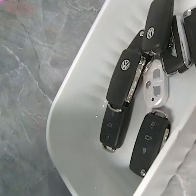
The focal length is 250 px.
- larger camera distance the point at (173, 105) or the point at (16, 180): The point at (16, 180).
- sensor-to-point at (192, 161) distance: 9.4 inches.
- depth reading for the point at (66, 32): 18.2 inches.
